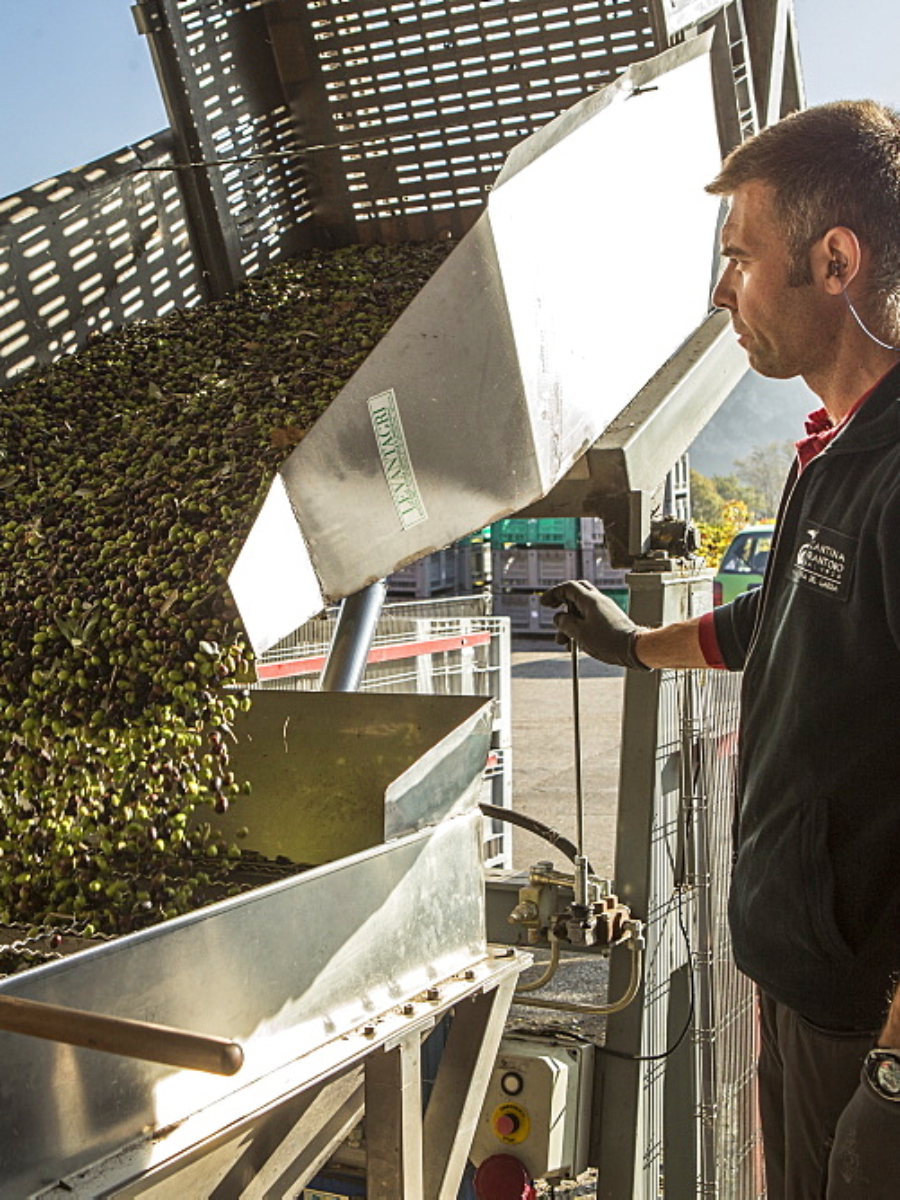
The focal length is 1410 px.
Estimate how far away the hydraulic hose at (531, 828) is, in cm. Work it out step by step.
Opposite edges: (480, 803), (579, 856)
True size ≈ 23.2 cm
Size in pixels = √((579 − 480)² + (856 − 803)²) = 112 px
Distance = focal length × true size ÷ size in pixels = 1410 × 23.2 ÷ 112 = 292.1 cm
